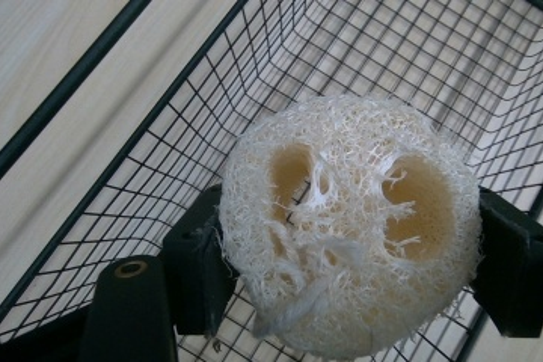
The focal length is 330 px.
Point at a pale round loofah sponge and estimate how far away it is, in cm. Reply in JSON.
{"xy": [355, 260], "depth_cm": 7.2}
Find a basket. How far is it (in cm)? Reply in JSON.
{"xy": [500, 65], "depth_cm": 22.4}
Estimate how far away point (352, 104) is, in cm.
8.1
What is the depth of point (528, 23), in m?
0.231
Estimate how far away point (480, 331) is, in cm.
11.9
